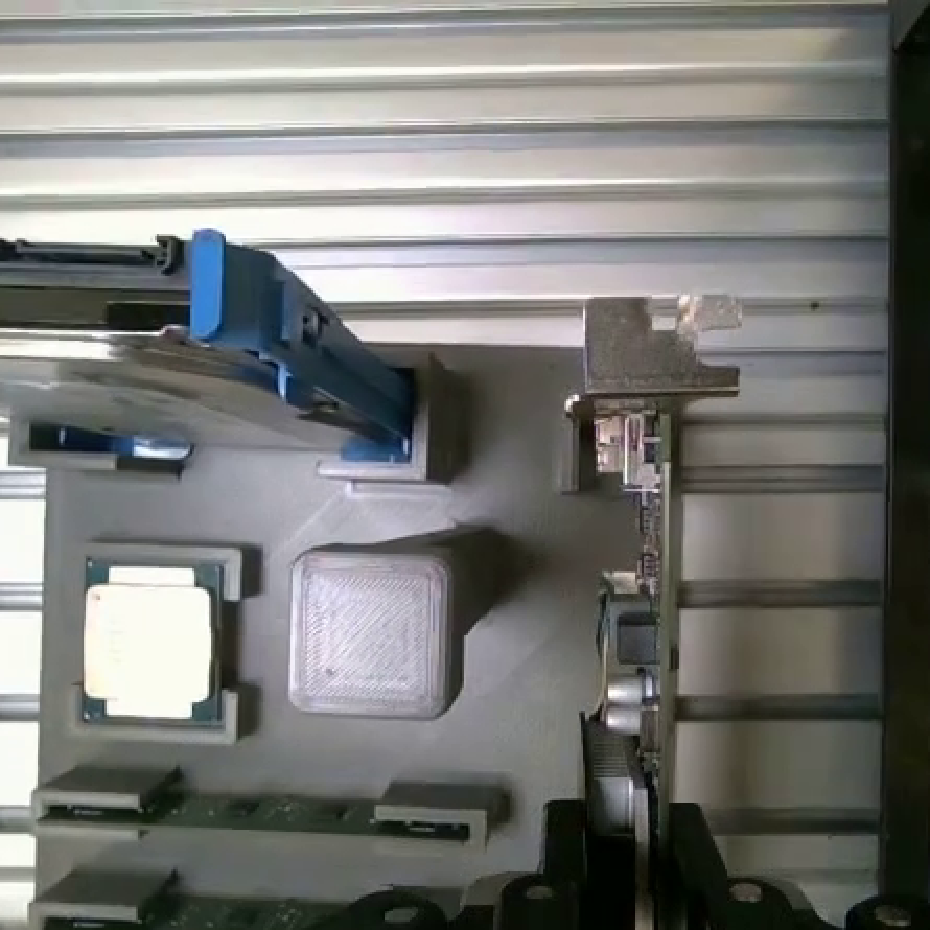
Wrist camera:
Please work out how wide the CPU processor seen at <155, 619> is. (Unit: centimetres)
4.5 cm
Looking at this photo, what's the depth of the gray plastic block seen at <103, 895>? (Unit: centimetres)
26.0 cm
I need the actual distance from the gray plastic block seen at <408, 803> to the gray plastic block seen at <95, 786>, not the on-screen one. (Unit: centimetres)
9.9 cm
